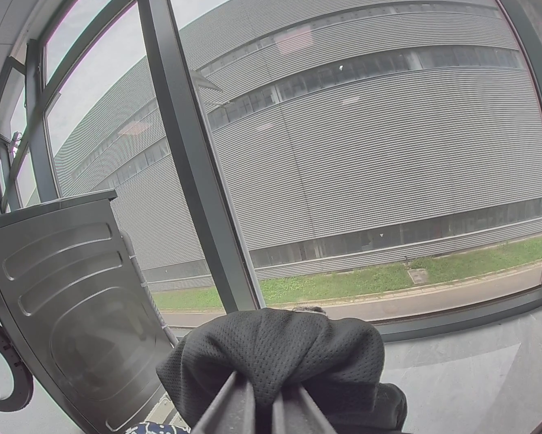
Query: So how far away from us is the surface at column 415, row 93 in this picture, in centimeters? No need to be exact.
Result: 59 cm
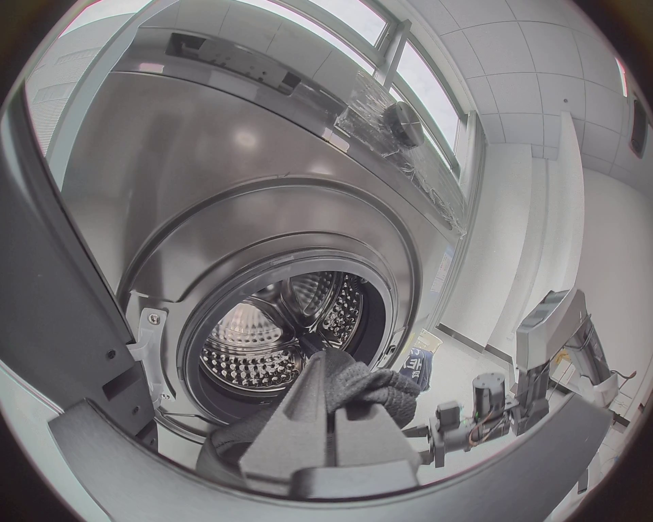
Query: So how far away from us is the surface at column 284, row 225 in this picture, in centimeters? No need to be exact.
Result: 16 cm
